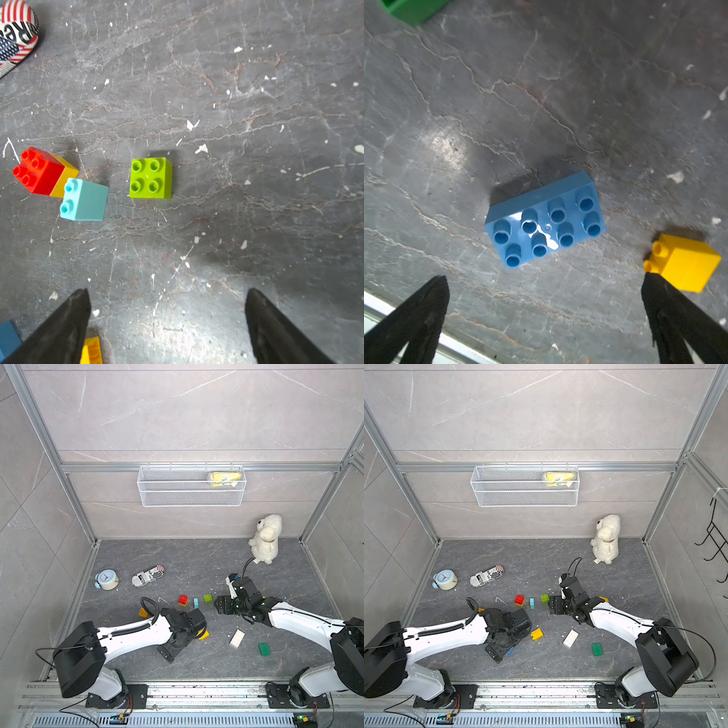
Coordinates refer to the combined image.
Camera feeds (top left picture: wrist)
**Question:** For the lime brick at (x=151, y=178), give the up-or-down offset from the gripper's boresight in the wrist image.
**Answer:** Up by 0.016 m

**Question:** Determine the axial distance between the fingertips and the lime brick at (x=151, y=178).
**Answer:** Around 0.088 m

**Question:** left or right to line up w/ the lime brick at (x=151, y=178)?
**Answer:** Left

